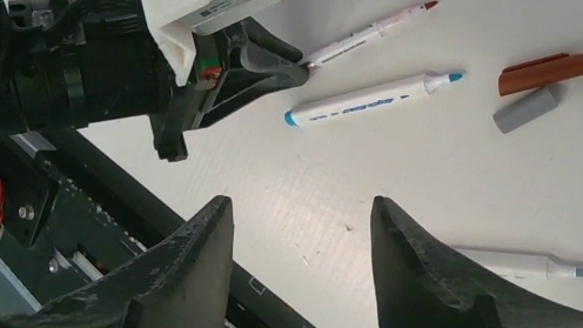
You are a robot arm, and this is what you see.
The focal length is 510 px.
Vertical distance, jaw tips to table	15.8 centimeters
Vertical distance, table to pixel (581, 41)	0.0 centimeters
